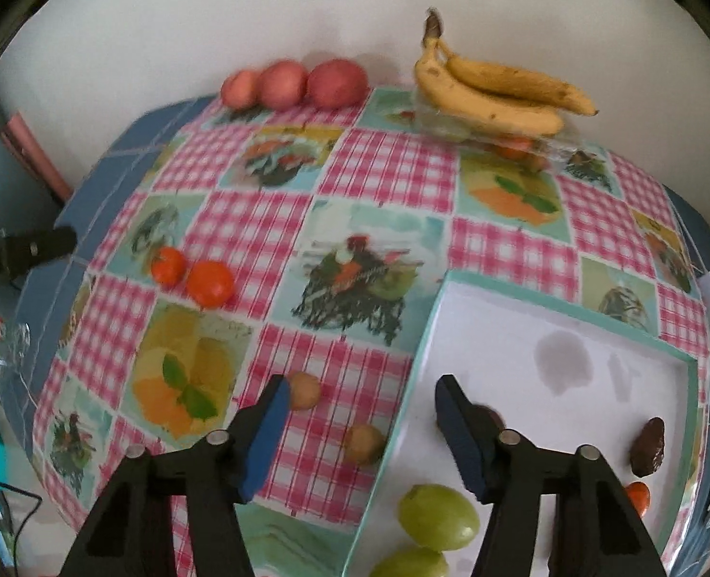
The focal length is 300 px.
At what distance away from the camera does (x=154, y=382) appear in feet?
0.64

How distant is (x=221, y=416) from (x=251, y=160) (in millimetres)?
263

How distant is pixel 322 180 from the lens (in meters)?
0.27

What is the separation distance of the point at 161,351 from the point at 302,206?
180 millimetres

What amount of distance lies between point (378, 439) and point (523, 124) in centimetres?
29.7

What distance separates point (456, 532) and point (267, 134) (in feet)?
1.38

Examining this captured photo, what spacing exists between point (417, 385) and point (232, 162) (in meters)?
0.30

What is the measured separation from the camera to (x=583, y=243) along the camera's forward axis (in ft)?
0.69

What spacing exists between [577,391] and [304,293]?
0.735 ft

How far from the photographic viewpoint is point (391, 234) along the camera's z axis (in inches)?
9.24

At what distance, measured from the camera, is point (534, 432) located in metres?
0.15

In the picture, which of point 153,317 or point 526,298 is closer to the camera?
point 526,298

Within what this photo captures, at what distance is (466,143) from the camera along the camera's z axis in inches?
10.70

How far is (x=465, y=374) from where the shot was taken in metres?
0.18

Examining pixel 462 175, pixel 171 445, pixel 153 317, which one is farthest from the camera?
pixel 462 175

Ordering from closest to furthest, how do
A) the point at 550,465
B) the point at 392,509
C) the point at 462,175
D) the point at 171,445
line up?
the point at 550,465 < the point at 392,509 < the point at 171,445 < the point at 462,175

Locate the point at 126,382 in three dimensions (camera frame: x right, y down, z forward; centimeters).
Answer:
(-20.8, 8.2, 19.6)

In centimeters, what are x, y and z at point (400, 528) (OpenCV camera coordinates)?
(2.8, 15.0, 13.7)

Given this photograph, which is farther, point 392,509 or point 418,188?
point 418,188

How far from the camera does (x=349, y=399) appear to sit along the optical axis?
0.18 metres

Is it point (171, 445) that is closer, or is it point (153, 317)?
point (171, 445)

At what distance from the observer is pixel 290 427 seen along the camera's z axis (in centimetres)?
17.7

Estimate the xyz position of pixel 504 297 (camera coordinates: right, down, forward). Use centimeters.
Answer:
(10.5, 0.6, 18.8)
